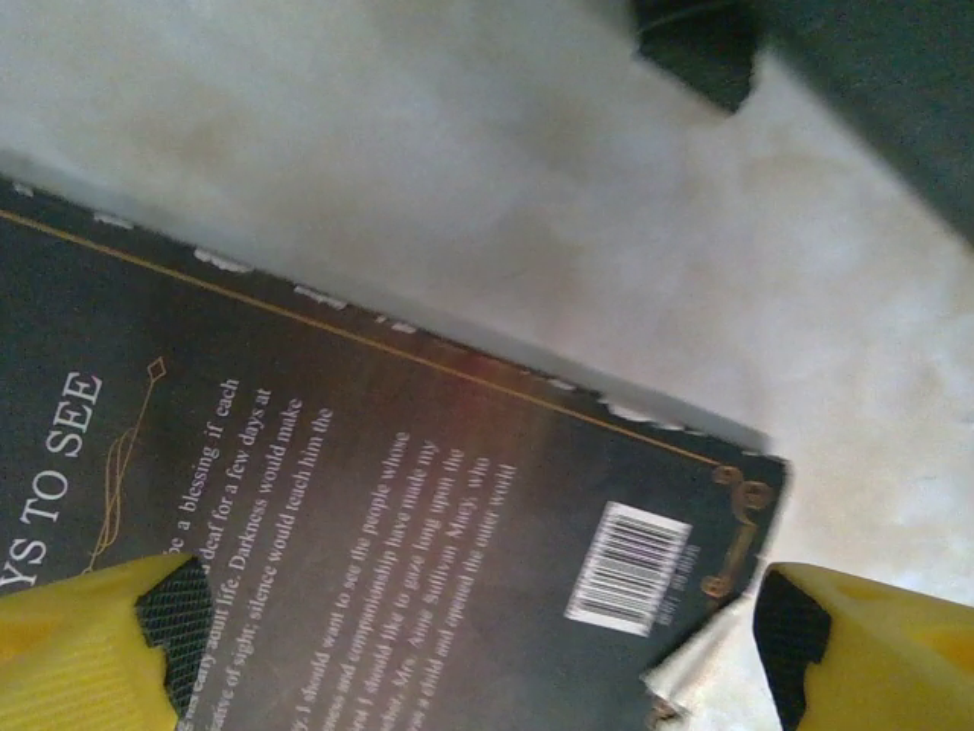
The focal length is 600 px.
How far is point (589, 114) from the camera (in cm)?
13.6
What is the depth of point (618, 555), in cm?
14.6
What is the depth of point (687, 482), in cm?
14.8
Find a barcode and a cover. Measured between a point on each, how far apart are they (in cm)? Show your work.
Barcode: at (626, 567), depth ≈ 14.7 cm
Cover: at (394, 518), depth ≈ 13.1 cm
Difference in the image plane ≈ 5.7 cm
Depth difference = 14.7 - 13.1 = 1.6 cm
Straight-line distance = √(difference in the image plane² + depth difference²) = √(5.7² + 1.6²) = 5.9 cm
